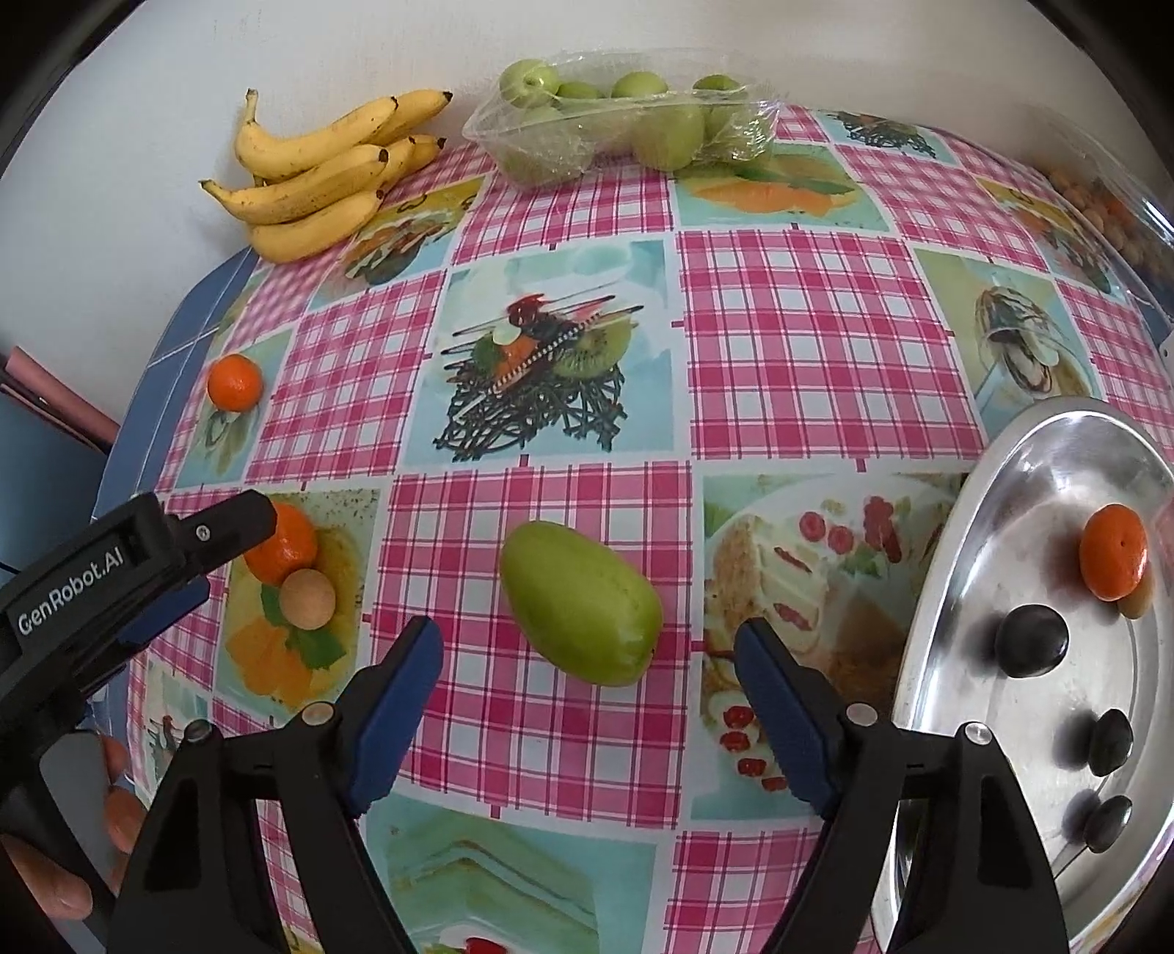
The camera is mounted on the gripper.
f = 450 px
The green oval fruit located at (580, 600) wider than 3.9 cm? Answer yes or no. Yes
For the metal tray located at (945, 587) to end up at the green oval fruit located at (580, 600), does it shift right or left? left
